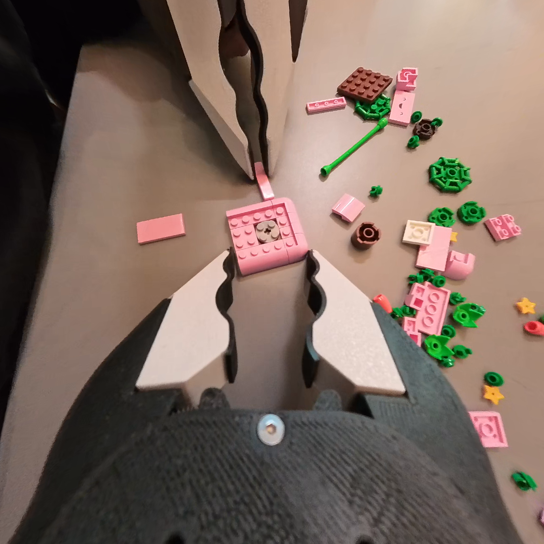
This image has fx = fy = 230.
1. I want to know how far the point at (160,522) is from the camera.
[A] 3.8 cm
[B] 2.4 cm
[A]
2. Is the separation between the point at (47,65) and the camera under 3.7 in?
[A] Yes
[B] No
[B]
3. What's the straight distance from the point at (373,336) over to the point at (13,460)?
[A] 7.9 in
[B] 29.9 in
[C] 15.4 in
[A]
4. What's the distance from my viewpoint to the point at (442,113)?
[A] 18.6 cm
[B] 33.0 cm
[A]
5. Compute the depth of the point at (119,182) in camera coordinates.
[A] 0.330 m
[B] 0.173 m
[B]
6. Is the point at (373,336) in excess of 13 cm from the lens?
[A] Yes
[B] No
[B]
